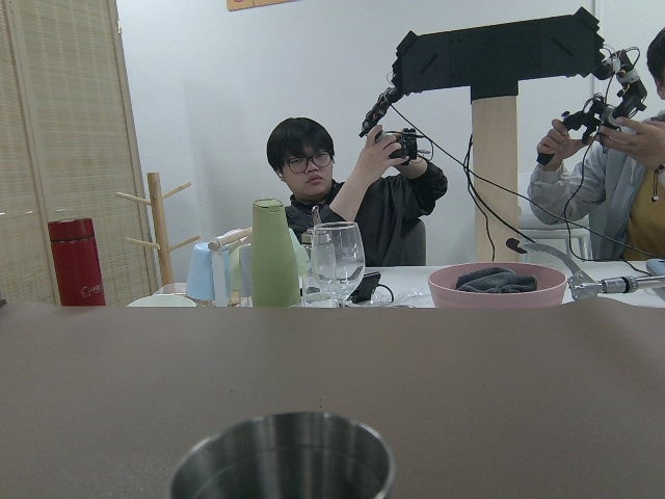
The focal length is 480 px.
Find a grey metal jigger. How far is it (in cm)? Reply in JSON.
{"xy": [292, 454], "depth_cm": 12.2}
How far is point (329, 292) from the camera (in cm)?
68.3
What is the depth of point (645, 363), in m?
0.388
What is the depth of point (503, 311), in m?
0.543
